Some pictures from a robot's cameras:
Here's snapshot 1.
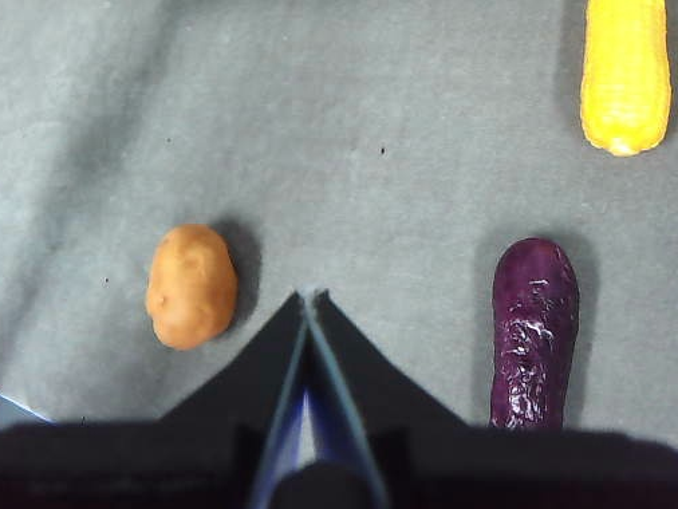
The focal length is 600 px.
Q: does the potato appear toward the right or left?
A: left
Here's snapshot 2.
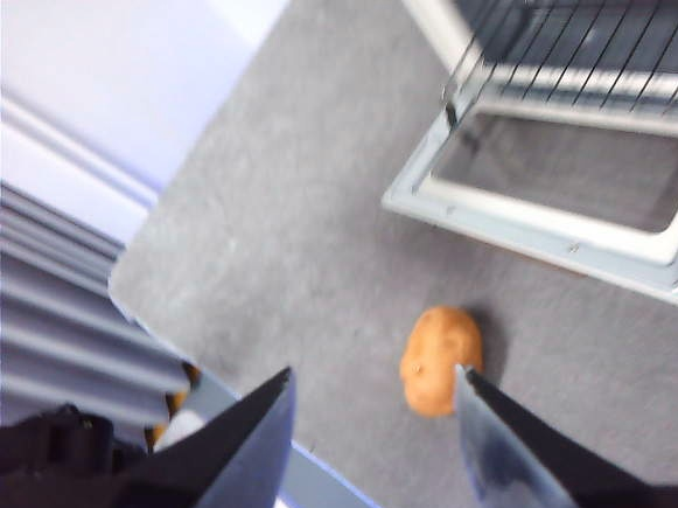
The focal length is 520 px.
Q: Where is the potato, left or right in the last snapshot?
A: right
